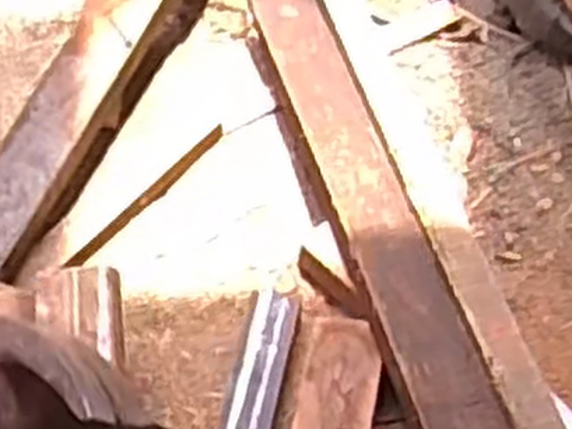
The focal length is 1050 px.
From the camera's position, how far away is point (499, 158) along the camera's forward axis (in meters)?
1.009

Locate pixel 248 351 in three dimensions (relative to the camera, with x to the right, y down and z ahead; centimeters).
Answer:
(-3.2, 11.6, 88.2)

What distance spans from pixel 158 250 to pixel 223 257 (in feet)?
0.196

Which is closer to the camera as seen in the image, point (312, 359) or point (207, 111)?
point (312, 359)

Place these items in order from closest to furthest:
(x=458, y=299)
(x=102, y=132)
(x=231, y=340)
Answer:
(x=458, y=299), (x=231, y=340), (x=102, y=132)

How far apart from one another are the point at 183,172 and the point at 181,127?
2.02 inches

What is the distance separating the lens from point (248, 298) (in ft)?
3.016

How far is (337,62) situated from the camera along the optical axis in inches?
39.32

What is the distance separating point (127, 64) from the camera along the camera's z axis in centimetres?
100.7

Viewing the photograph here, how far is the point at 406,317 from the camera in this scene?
0.836m

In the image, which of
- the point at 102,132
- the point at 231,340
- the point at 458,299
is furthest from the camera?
the point at 102,132

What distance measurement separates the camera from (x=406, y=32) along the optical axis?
1076 mm

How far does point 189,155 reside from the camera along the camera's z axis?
1011 millimetres

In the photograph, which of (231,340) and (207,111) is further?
(207,111)

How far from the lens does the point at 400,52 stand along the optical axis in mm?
1071

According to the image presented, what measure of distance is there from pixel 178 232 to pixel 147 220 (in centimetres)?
3.2

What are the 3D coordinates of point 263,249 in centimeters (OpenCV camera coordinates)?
(-2.0, 3.2, 96.2)

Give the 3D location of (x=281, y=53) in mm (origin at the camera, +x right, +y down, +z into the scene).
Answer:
(-3, -149, 1003)

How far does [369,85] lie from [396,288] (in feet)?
0.725

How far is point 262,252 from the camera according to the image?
96.1 centimetres

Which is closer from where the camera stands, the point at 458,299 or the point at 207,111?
the point at 458,299

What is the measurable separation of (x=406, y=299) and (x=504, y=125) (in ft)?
0.871

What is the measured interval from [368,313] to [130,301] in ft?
0.739
